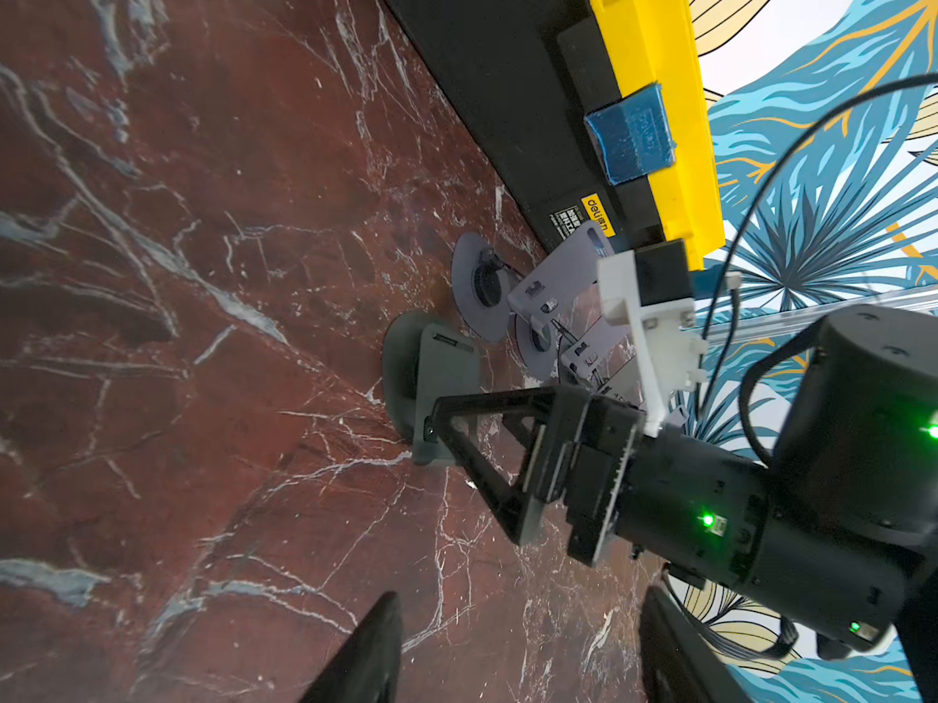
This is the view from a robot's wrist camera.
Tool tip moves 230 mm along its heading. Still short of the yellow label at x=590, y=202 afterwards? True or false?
True.
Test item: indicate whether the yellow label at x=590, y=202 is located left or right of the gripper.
Right.
